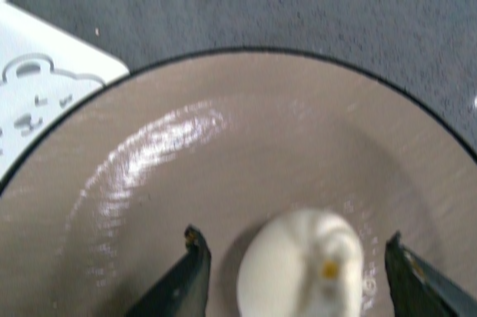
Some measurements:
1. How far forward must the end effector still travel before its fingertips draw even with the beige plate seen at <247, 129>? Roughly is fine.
About 10 centimetres
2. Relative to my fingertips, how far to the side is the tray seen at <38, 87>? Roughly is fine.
Left 18 centimetres
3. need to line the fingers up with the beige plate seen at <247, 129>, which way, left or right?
Left
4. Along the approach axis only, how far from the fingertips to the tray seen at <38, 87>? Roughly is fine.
About 17 centimetres
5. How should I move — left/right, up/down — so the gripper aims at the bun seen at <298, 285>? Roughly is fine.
Right 0 centimetres and down 2 centimetres
